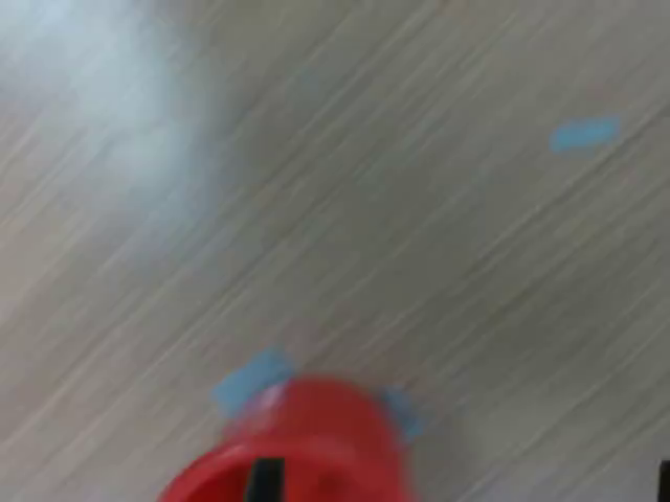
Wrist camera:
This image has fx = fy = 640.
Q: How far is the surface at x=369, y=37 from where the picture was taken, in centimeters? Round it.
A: The surface at x=369, y=37 sits about 24cm away.
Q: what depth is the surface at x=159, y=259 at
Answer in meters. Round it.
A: Close to 0.26m.
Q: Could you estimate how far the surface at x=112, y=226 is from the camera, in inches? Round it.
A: That's 10in.
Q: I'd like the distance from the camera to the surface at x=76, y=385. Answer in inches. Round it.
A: Somewhere near 11in.
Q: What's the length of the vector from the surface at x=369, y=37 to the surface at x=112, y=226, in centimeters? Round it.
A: Around 13cm.
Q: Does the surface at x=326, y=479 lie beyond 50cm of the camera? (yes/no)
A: no
